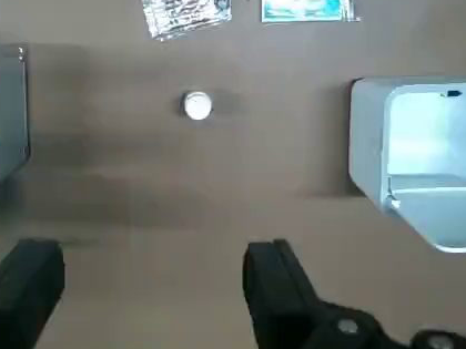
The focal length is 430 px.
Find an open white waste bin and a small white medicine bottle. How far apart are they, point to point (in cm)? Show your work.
Open white waste bin: at (444, 165), depth ≈ 55.9 cm
Small white medicine bottle: at (199, 104), depth ≈ 51.0 cm
Difference in the image plane ≈ 33.4 cm
Depth difference = 55.9 − 51.0 = 4.9 cm
Distance = √(difference in the image plane² + depth difference²) = √(33.4² + 4.9²) = 33.8 cm
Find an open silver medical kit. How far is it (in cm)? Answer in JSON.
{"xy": [0, 112], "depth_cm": 48.9}
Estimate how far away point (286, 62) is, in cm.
54.9
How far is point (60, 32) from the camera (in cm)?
55.0
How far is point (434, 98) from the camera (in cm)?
54.2
